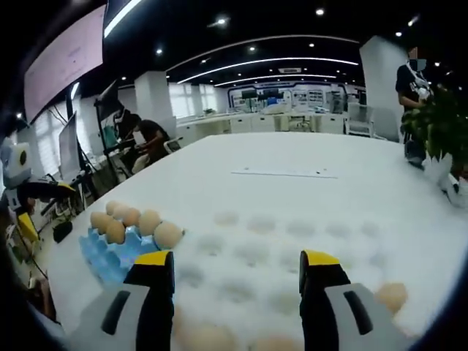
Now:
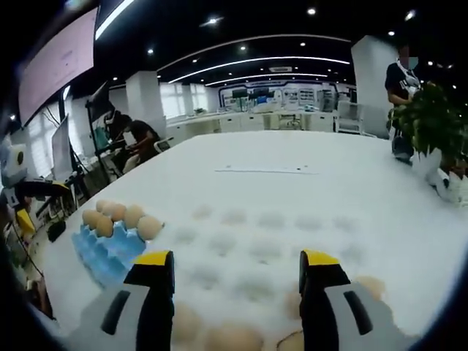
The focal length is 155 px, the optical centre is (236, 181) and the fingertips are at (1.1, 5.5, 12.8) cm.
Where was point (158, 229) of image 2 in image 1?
[178, 237]
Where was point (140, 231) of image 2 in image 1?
[157, 239]
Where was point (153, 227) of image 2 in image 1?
[173, 235]
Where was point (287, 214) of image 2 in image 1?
[308, 219]
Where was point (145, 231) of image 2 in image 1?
[164, 239]
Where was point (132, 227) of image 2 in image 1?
[148, 234]
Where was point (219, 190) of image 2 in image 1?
[237, 194]
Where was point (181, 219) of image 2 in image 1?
[199, 226]
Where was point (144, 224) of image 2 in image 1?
[162, 231]
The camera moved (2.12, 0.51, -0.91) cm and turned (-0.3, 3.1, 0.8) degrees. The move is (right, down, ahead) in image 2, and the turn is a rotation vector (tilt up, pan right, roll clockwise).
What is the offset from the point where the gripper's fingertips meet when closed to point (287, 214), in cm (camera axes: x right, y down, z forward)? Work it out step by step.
In image 1: (308, 219)
Lens distortion: too large to triangulate
Depth by eye ~ 21.9 cm
Right of the camera ~ 7.5 cm
Down from the camera ~ 5.0 cm
From the fingertips = (right, down, depth) - fingertips = (7.5, 5.0, 21.9) - (1.1, 5.5, 12.8) = (6.4, -0.5, 9.1) cm
Between the fingers? no
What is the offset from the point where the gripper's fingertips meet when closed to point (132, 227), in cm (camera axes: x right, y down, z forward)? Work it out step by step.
In image 1: (148, 234)
Lens distortion: too large to triangulate
Depth by eye ~ 19.9 cm
Right of the camera ~ -16.7 cm
Down from the camera ~ 7.5 cm
From the fingertips = (right, down, depth) - fingertips = (-16.7, 7.5, 19.9) - (1.1, 5.5, 12.8) = (-17.8, 2.0, 7.1) cm
Between the fingers? no
